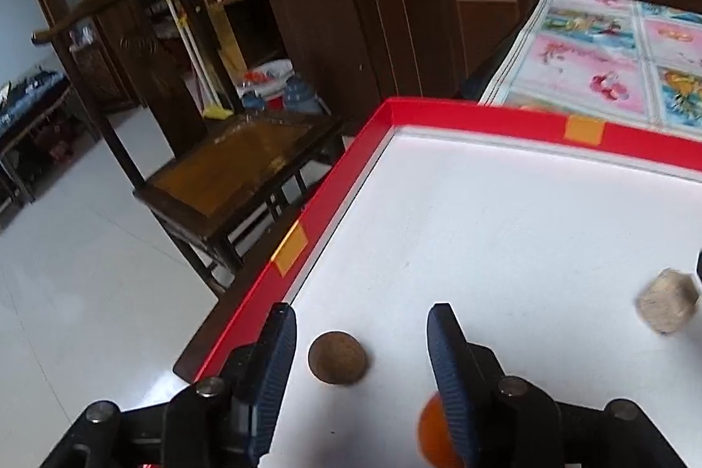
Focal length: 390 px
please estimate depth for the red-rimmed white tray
Roughly 19.1 centimeters

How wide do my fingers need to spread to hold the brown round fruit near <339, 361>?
Roughly 2.4 centimeters

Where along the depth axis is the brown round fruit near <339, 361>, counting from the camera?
Roughly 14.3 centimeters

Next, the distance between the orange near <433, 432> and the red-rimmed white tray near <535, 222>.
Roughly 12.6 centimeters

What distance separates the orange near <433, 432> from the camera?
Roughly 10.6 centimeters

